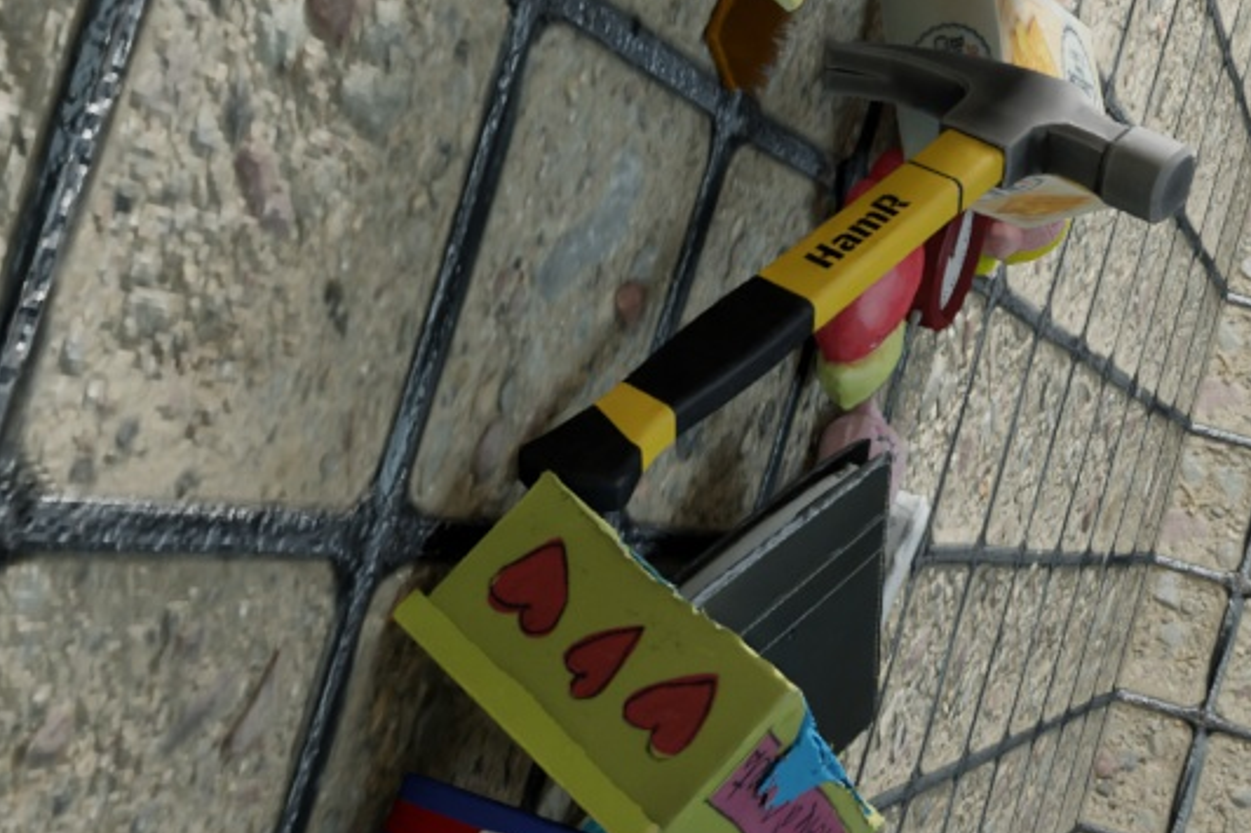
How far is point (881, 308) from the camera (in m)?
1.018
